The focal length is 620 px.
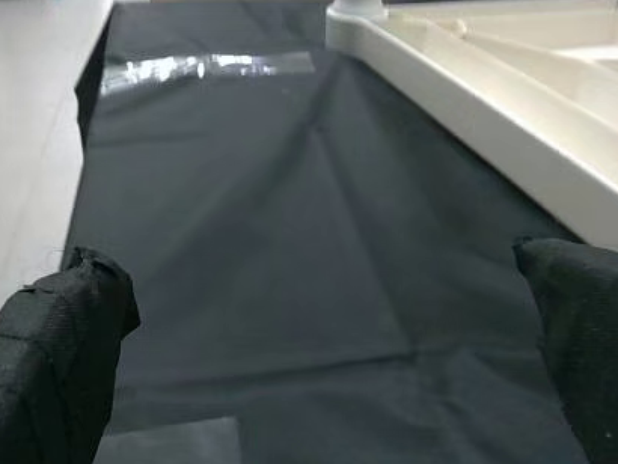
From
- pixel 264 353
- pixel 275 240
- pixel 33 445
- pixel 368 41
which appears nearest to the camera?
pixel 33 445

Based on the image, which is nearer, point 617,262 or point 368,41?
point 617,262

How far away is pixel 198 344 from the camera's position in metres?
0.252

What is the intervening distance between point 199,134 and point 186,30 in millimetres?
232

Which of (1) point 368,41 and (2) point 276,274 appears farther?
(1) point 368,41

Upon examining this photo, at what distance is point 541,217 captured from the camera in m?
0.344

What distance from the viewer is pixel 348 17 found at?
20.88 inches

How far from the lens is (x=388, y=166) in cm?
38.0

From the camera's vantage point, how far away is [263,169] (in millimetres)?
369

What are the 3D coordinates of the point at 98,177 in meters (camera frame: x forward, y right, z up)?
(0.357, -0.123, 0.032)

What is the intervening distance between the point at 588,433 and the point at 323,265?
0.698 ft

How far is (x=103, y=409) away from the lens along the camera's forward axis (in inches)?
3.52

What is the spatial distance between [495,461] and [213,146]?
0.253 meters

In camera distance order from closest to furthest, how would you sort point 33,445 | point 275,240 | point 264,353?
point 33,445 → point 264,353 → point 275,240

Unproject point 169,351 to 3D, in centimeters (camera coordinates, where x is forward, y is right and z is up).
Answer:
(24.8, -5.6, -4.8)

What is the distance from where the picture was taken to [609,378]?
0.082 meters

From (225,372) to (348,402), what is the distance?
0.160 ft

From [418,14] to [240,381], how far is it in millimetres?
417

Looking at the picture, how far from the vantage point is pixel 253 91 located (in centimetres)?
46.5

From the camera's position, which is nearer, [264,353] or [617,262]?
[617,262]

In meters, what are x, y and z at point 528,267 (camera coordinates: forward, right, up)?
(0.104, 0.037, -0.006)

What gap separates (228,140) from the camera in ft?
1.302

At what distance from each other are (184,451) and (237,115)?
10.56 inches
